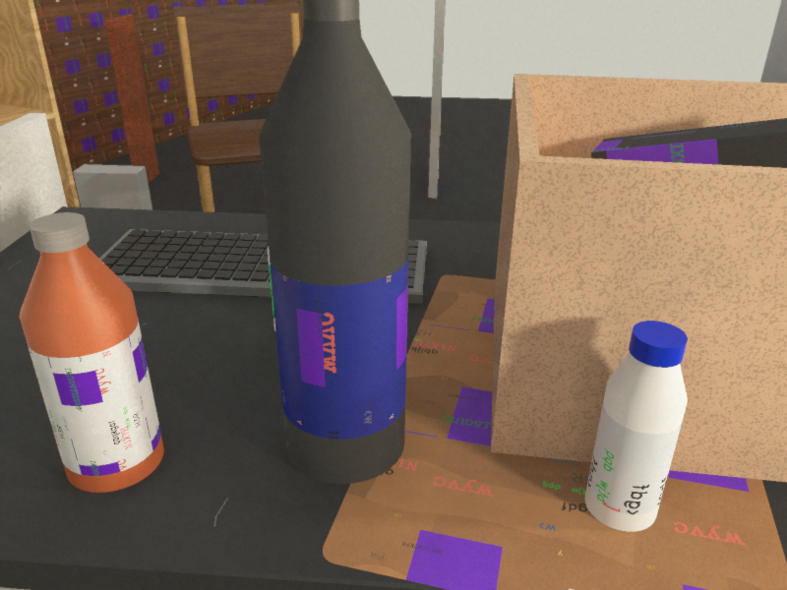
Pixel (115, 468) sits 45.6 cm from the camera.
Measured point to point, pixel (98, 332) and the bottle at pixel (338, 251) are 15.6 cm apart.
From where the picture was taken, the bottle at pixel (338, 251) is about 38.6 cm away.
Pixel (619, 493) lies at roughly 42.5 cm from the camera.
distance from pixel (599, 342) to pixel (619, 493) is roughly 9.4 cm
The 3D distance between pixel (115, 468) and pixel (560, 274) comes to 31.8 cm.
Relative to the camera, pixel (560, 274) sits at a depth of 42.5 cm.
